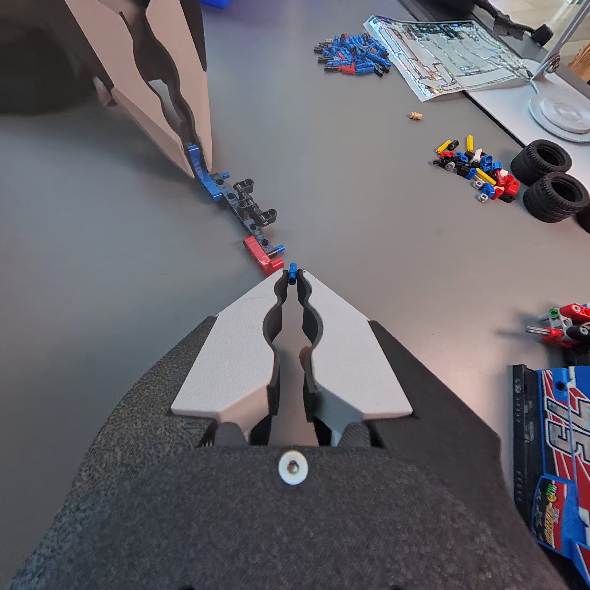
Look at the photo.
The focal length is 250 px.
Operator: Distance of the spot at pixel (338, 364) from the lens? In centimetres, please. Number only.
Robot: 7.7
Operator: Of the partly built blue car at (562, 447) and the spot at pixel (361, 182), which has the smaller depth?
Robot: partly built blue car at (562, 447)
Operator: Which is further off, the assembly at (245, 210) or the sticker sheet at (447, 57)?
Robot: sticker sheet
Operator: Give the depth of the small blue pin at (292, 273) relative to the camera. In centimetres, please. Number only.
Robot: 13.9
